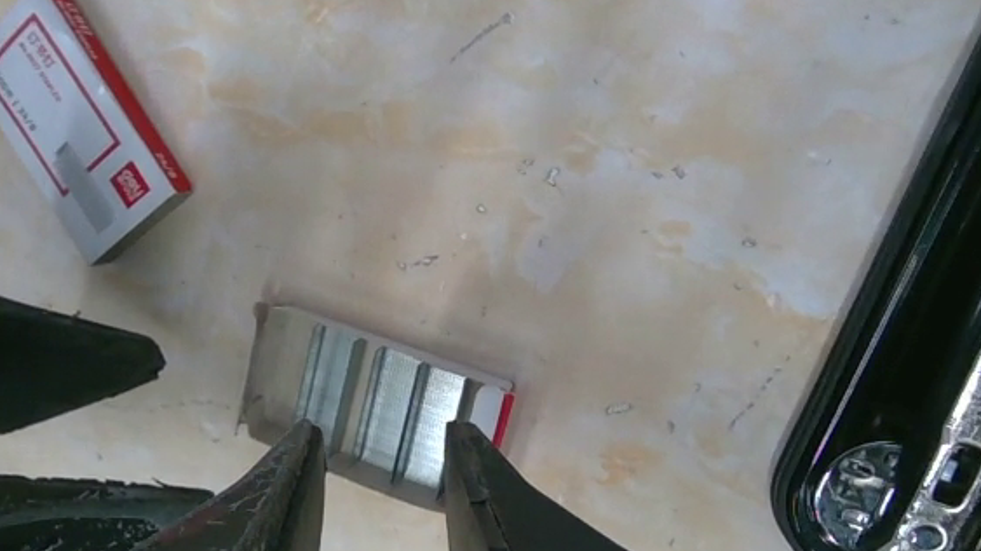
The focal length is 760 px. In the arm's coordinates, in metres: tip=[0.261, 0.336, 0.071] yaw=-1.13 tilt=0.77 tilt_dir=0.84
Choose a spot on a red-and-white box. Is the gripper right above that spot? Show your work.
Red-and-white box: at (82, 133)
Going straight down, the gripper lands at: (456, 382)
Gap right in the image ~ -0.106 m
Gap up in the image ~ 0.063 m
Image right, in the arm's axes = (cos(yaw), sin(yaw)) = (cos(-1.13), sin(-1.13)) = (0.427, -0.904)
Image up, in the arm's axes = (-sin(yaw), cos(yaw)) = (0.904, 0.427)
Move = gap right * image right + gap up * image up = -0.106 * (0.427, -0.904) + 0.063 * (0.904, 0.427) = (0.012, 0.123) m
New position = tip + move = (0.261, 0.336) + (0.012, 0.123) = (0.273, 0.459) m
Length of the move = sqrt(0.012**2 + 0.123**2) = 0.124 m
Lined up (within 0.02 m)? 0.124 >= 0.02, so no
